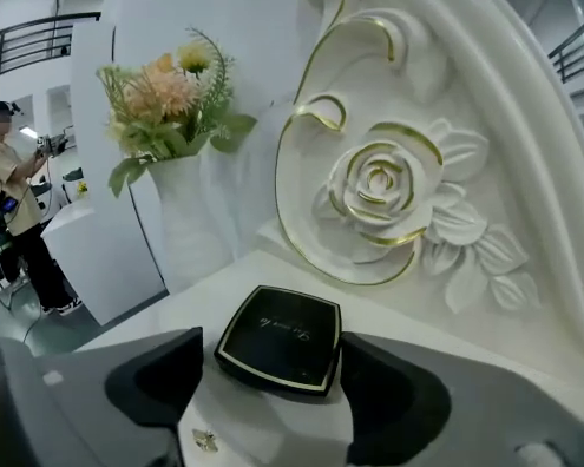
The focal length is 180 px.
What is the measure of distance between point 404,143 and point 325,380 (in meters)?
0.124

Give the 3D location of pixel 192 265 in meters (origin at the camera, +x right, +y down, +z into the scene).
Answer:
(-0.112, 0.036, 0.180)

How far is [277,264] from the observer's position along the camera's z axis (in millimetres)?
184

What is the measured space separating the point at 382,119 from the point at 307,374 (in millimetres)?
141

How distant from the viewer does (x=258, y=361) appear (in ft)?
0.254

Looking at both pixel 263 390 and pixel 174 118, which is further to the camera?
pixel 174 118

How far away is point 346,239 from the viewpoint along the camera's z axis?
0.424 feet

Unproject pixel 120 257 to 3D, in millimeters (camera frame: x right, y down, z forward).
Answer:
(-1129, 143, 864)

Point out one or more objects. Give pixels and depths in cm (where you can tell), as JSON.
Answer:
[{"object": "person", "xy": [11, 186]}, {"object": "black square compact", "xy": [280, 339], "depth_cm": 9.0}, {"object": "tiny glinting trinket", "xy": [205, 440]}]

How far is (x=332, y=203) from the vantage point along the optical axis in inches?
4.38

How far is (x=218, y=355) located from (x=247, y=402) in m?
0.031

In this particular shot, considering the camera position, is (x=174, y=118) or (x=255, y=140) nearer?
(x=174, y=118)

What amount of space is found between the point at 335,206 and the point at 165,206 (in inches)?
6.65

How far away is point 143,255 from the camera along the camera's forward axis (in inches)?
39.01

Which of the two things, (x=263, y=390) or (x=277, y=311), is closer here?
(x=263, y=390)

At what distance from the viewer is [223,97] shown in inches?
5.80

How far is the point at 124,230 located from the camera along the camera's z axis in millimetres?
849

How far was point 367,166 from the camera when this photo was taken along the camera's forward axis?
0.298 ft
